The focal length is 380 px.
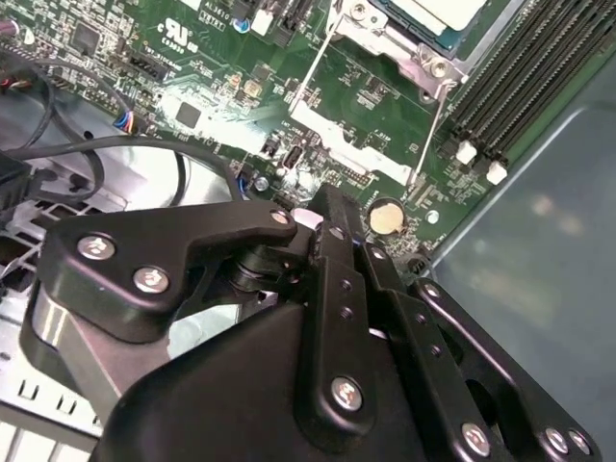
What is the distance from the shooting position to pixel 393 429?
0.227ft

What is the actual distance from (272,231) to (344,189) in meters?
0.122

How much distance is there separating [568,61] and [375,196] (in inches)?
4.50

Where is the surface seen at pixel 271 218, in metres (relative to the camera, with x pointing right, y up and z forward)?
(-0.010, 0.003, 0.110)

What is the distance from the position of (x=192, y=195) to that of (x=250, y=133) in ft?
0.205

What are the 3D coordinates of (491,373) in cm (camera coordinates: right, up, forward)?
(4.8, -3.8, 9.8)

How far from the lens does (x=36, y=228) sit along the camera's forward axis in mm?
201

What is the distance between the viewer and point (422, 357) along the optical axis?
81 millimetres

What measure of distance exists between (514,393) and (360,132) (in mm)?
148

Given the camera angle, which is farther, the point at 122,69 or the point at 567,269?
the point at 122,69

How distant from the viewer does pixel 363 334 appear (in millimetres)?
79

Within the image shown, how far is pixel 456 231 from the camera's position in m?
0.228

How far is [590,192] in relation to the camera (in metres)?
0.159

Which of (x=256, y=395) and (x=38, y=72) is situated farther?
(x=38, y=72)

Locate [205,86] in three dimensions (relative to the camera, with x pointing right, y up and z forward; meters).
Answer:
(-0.052, 0.074, 0.197)

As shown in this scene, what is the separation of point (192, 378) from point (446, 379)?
0.050 metres

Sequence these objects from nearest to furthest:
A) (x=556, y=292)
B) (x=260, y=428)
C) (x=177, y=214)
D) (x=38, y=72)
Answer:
(x=260, y=428) < (x=177, y=214) < (x=556, y=292) < (x=38, y=72)

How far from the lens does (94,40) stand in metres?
0.188

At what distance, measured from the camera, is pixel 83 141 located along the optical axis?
7.70 inches

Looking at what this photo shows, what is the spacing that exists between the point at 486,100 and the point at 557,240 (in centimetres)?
7.8

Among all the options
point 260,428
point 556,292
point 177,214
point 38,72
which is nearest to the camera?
point 260,428

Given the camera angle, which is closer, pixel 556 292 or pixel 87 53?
pixel 556 292

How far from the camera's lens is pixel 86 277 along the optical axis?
64 mm
